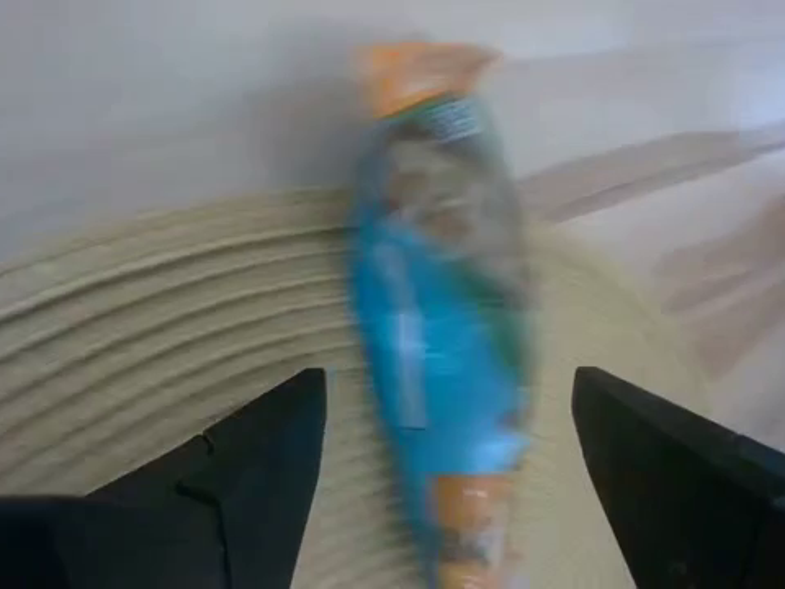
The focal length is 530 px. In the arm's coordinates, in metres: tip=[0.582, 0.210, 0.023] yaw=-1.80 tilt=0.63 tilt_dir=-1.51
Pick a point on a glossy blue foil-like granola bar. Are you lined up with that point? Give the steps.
Glossy blue foil-like granola bar: at (435, 334)
Going straight down, the gripper lands at: (429, 376)
Gap right in the picture: about 0.001 m
Gap up in the picture: about 0.009 m
Picture right, in the arm's axes = (cos(yaw), sin(yaw)) = (cos(-1.80), sin(-1.80)) = (-0.227, -0.974)
Picture up, in the arm's axes = (-sin(yaw), cos(yaw)) = (0.974, -0.227)
Move = gap right * picture right + gap up * picture up = 0.001 * (-0.227, -0.974) + 0.009 * (0.974, -0.227) = (0.009, -0.003) m
Goal = tip + move = (0.582, 0.210) + (0.009, -0.003) = (0.591, 0.207) m
Distance to move = sqrt(0.009^2 + (-0.003)^2) = 0.009 m
Lined up (within 0.02 m)? 0.009 < 0.02, so yes
